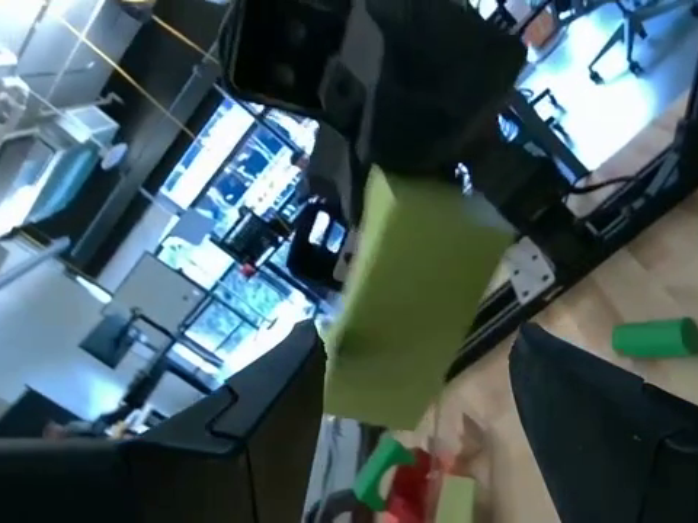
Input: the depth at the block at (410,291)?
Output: The distance from the camera to the block at (410,291) comes out to 11 cm.
